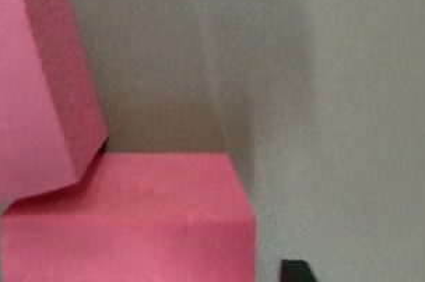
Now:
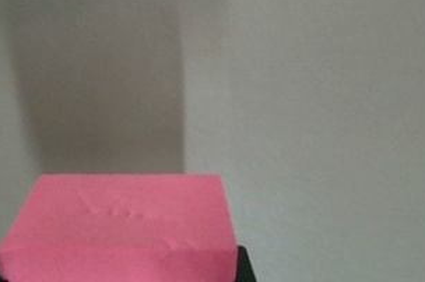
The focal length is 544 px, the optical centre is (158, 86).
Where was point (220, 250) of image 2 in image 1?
moved
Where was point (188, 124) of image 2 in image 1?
out of view
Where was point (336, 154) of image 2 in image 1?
out of view
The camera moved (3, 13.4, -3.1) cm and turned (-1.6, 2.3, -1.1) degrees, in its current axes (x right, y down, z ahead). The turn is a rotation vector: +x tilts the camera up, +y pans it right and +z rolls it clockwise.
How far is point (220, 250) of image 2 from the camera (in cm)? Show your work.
Match in image 1: it moved, so can't triangulate
Depth by eye ≈ 12.7 cm
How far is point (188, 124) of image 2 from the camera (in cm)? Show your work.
Match in image 1: out of view, so can't triangulate
Depth by eye ≈ 24.2 cm
